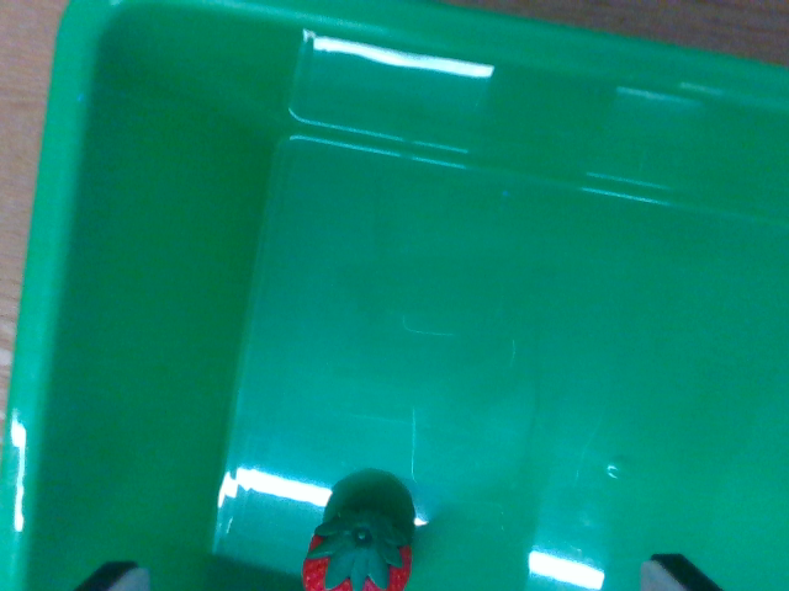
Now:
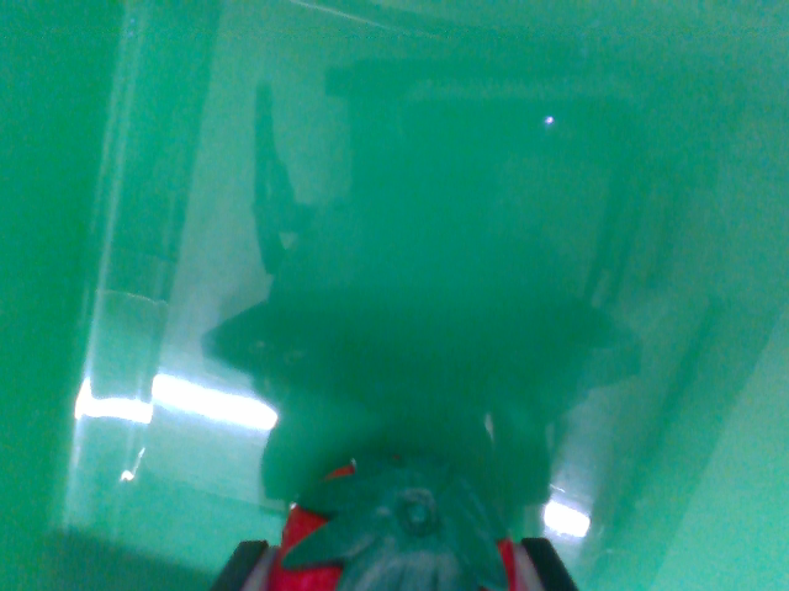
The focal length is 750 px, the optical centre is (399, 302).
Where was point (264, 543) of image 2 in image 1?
on the gripper
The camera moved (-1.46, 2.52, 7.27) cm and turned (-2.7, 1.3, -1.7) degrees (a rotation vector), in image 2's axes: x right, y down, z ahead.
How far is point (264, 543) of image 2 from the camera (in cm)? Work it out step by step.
In image 1: it moves with the camera, so can't triangulate
Depth ≈ 14.5 cm
